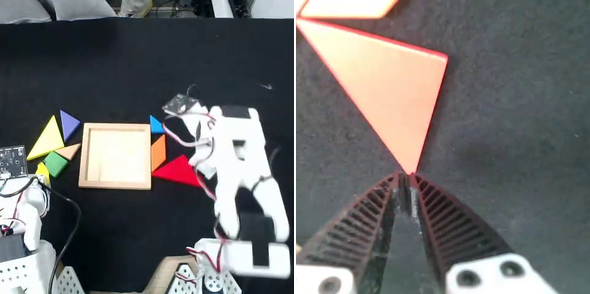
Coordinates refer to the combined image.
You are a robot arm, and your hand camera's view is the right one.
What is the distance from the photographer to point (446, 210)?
104 millimetres

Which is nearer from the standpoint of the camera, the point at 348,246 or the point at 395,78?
the point at 348,246

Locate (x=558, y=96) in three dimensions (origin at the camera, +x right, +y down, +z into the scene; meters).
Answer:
(0.057, -0.025, 0.144)

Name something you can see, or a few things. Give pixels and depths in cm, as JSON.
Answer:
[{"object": "red large triangle", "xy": [390, 86], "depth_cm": 13.4}]

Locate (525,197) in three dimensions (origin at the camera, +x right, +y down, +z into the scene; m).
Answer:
(0.050, 0.030, 0.173)

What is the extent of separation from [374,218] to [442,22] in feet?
0.289

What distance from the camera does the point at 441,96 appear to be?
0.460 ft

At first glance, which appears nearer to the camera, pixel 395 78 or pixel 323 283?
pixel 323 283

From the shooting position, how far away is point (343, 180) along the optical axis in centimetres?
16.2

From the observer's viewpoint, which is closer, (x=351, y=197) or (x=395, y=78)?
(x=395, y=78)

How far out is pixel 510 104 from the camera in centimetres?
14.4

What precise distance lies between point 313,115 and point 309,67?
0.026m

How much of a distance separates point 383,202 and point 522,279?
55 millimetres

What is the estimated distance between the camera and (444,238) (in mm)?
91

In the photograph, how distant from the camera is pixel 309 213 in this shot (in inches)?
6.82

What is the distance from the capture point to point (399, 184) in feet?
0.406

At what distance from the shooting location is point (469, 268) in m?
0.077

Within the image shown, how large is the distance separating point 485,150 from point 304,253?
0.340ft
